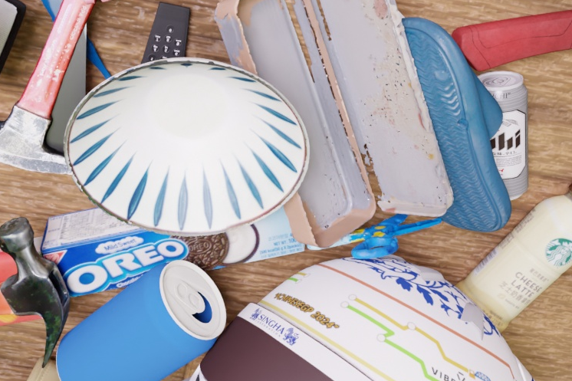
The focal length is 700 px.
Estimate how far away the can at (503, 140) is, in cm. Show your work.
Opposite edges: (496, 71), (519, 197)
Actual size ≈ 11.0 cm
Apparent size = sqrt((519 - 496)^2 + (197 - 71)^2) = 128 px
Depth = focal length * actual size / apparent size = 700 * 11.0 / 128 = 60.2 cm
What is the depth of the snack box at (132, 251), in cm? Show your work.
Opposite edges: (44, 256), (282, 209)
Actual size ≈ 21.5 cm
Apparent size = sqrt((282 - 44)^2 + (256 - 209)^2) = 243 px
Depth = focal length * actual size / apparent size = 700 * 21.5 / 243 = 61.9 cm
